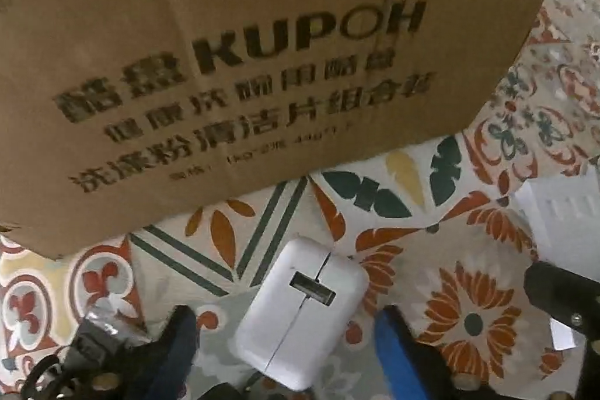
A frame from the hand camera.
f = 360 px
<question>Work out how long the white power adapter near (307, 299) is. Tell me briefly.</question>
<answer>Best guess, 1.7 in.</answer>
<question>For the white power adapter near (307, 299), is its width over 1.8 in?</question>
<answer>No.</answer>
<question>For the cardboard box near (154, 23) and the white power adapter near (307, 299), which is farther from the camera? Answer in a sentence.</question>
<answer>The white power adapter is farther.</answer>
